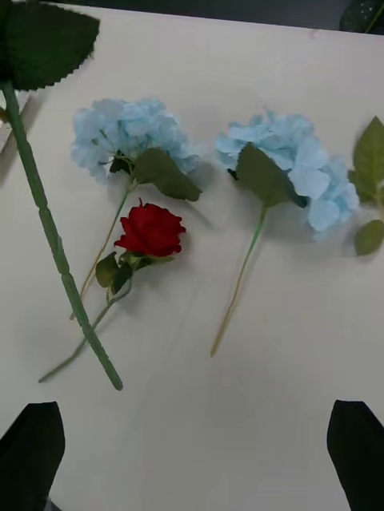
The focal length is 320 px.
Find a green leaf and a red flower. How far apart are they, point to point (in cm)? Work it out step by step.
Green leaf: pixel (156, 168), depth ≈ 39.2 cm
Red flower: pixel (148, 229), depth ≈ 37.0 cm
Difference in the image plane ≈ 7.9 cm
Depth difference = 39.2 - 37.0 = 2.2 cm
Straight-line distance = sqrt(difference in the image plane^2 + depth difference^2) = sqrt(7.9^2 + 2.2^2) = 8.2 cm
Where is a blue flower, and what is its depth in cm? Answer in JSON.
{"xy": [330, 194], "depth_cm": 31.5}
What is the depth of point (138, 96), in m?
0.497
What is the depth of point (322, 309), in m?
0.352
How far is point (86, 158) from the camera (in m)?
0.413
